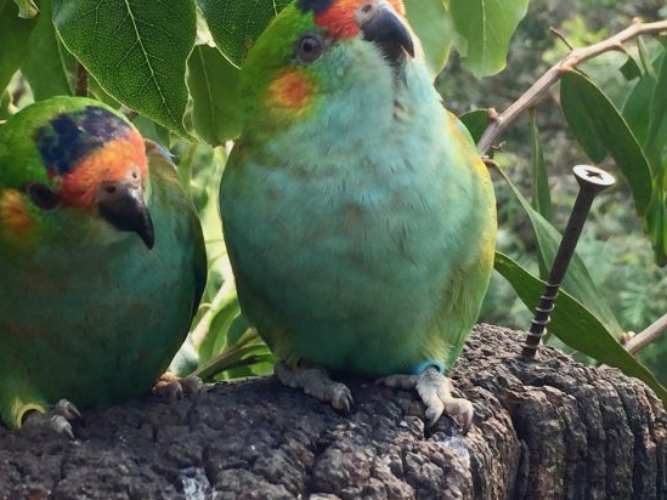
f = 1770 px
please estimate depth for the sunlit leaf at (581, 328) 51.0 cm
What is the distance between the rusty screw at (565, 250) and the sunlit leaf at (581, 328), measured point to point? 4.5 cm
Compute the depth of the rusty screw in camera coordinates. 47.3 cm
